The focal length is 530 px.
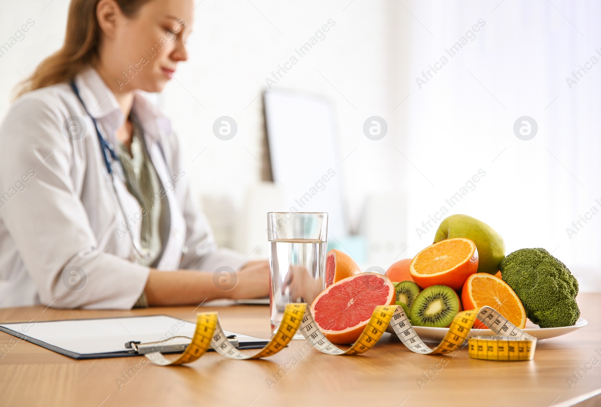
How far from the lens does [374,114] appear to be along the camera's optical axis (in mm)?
5027

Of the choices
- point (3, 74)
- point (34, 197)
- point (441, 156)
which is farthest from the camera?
point (441, 156)

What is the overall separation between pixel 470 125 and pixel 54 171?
337cm

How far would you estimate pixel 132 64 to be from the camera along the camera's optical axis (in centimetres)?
174

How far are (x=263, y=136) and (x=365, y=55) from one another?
1.55m

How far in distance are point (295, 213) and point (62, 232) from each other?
2.66 feet

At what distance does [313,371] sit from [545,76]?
347 cm

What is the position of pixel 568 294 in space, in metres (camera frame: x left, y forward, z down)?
(-0.41, 0.80, 0.14)

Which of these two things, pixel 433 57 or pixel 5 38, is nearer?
pixel 5 38

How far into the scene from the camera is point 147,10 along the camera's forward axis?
170 cm

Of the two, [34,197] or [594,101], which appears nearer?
[34,197]

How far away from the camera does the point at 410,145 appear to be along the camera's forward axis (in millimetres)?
4855

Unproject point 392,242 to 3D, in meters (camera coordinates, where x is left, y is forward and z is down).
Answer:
(-0.79, 4.54, 0.33)

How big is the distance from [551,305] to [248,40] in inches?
141

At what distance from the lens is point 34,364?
630 millimetres

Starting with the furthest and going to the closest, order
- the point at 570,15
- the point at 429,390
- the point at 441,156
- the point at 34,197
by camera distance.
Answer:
1. the point at 441,156
2. the point at 570,15
3. the point at 34,197
4. the point at 429,390

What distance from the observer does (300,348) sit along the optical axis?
749 mm

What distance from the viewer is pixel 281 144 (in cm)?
407

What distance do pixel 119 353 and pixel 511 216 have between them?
3432 millimetres

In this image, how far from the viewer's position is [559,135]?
3.34m

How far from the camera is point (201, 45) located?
3.69 m

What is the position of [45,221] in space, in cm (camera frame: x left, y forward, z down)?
(65, 135, 5)

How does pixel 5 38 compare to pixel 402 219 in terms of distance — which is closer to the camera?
pixel 5 38
